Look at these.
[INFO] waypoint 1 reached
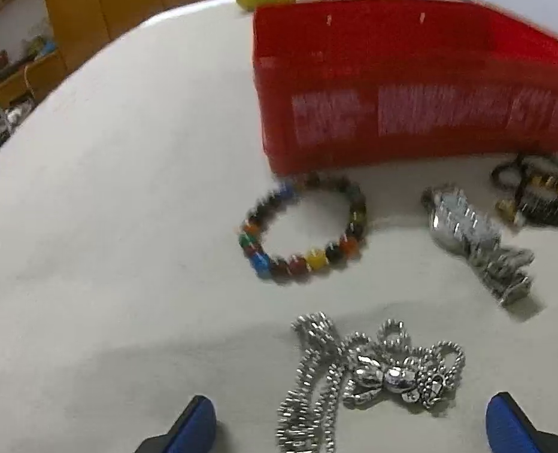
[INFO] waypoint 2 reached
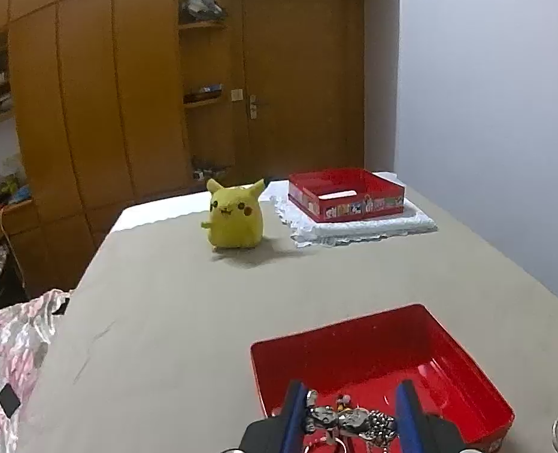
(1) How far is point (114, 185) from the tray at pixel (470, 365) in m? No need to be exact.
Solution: about 2.23 m
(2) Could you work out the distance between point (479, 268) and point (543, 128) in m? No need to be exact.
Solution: about 0.83 m
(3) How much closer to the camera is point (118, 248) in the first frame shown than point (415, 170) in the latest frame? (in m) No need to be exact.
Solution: 1.97 m
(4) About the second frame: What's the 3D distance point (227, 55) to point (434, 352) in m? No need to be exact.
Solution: about 2.26 m
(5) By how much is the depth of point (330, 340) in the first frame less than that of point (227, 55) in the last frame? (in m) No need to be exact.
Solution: 2.08 m
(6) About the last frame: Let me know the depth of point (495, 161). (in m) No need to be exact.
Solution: about 1.40 m
